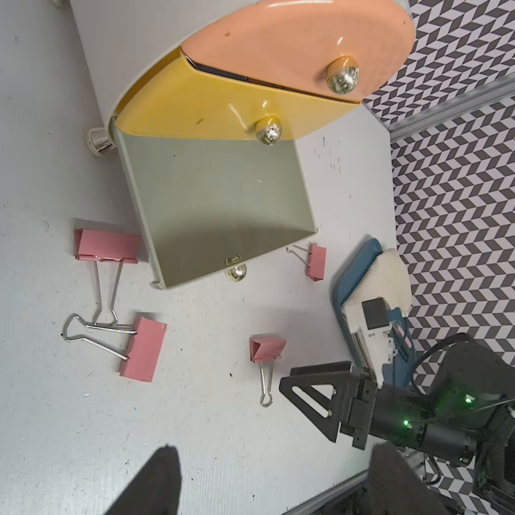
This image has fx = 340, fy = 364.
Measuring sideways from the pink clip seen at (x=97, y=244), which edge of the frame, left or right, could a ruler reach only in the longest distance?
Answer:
Right
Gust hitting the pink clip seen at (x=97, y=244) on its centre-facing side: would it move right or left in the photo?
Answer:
Left
